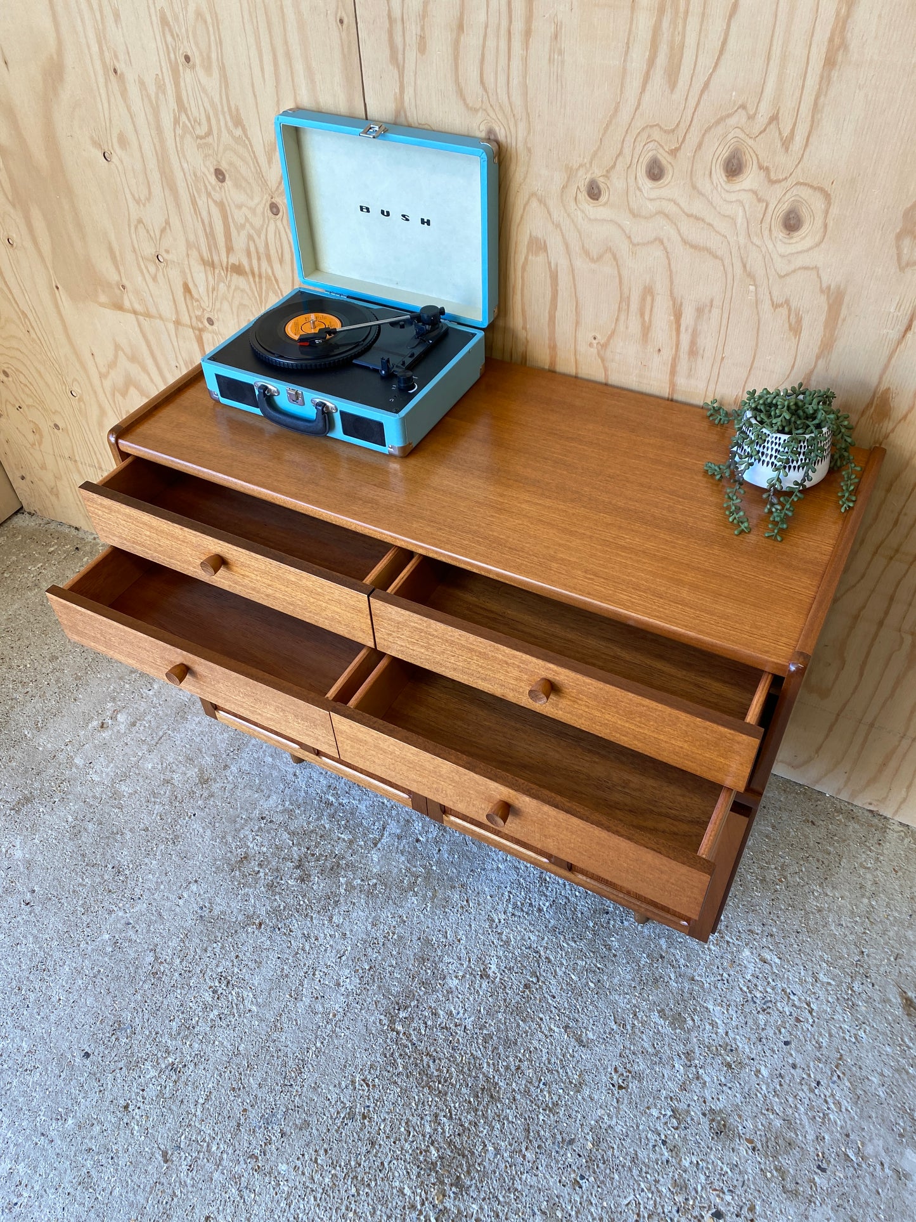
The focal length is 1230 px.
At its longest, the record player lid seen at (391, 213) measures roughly 0.39 metres.
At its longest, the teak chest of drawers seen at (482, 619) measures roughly 0.99 metres.
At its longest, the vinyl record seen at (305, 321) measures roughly 0.19 metres.
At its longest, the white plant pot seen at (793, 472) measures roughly 0.11 metres.
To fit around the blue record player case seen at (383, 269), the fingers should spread 0.30 metres.
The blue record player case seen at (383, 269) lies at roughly 1.90 metres from the camera.
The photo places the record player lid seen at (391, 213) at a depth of 1.83 metres.
